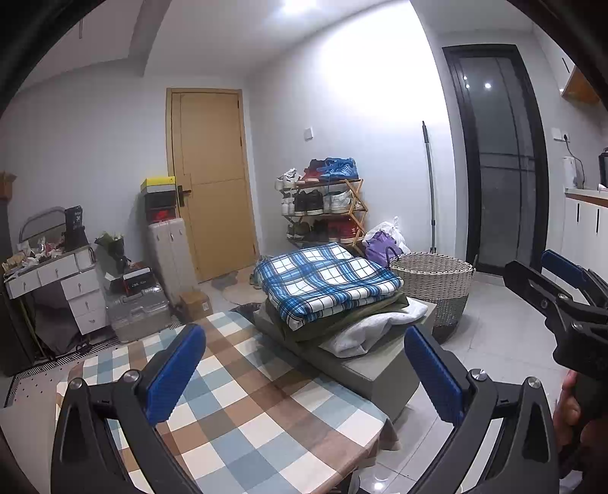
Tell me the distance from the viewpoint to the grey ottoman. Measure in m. 0.37 meters
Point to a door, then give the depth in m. column 213, row 179, 2.15 meters
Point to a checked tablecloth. column 243, row 410
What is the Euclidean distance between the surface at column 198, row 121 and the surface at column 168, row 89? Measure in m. 0.52 meters
